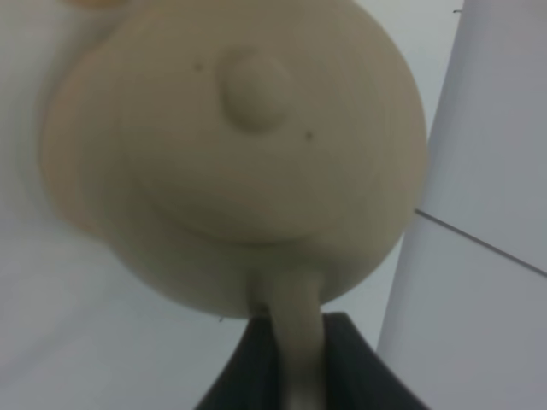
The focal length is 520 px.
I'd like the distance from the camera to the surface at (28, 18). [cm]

20.7 centimeters

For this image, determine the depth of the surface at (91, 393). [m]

0.301 meters

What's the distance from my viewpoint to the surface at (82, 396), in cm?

29.8 centimeters

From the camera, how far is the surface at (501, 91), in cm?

43.4 centimeters

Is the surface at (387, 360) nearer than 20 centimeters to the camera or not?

no

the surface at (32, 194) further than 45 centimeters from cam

no

